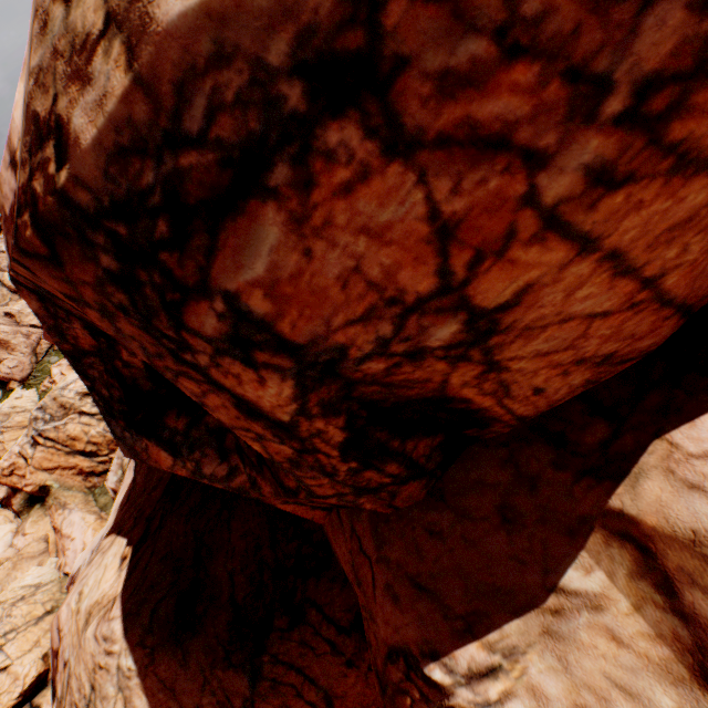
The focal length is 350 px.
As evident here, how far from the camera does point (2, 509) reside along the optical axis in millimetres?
32594

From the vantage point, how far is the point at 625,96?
2180mm

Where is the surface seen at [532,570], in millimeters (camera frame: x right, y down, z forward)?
(2054, 2487, 4070)

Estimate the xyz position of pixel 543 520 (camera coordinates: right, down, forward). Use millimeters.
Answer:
(2215, 1944, 4133)

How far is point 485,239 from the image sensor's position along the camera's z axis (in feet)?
8.78

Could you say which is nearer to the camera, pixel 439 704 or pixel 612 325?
pixel 612 325

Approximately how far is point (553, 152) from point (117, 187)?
3242 mm

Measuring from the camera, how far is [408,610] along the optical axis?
15.9 feet

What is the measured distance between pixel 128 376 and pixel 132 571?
7.91 m

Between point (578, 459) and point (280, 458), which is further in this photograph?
point (280, 458)

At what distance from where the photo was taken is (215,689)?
330 inches

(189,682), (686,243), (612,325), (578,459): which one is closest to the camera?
(686,243)

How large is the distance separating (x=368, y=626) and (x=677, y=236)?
6544 mm

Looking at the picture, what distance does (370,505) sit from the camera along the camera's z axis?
534cm

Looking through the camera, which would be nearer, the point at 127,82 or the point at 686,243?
the point at 127,82

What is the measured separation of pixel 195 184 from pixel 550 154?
2.52m

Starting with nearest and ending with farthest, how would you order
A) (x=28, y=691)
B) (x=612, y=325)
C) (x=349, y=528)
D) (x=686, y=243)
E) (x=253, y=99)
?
(x=253, y=99)
(x=686, y=243)
(x=612, y=325)
(x=349, y=528)
(x=28, y=691)

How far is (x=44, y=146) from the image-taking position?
308 centimetres

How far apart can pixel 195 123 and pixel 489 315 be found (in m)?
2.64

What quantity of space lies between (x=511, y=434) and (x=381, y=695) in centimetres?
451

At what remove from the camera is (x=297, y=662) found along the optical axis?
791cm

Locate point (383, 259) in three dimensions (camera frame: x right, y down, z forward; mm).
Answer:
(231, -746, 2793)

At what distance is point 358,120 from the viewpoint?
236 centimetres
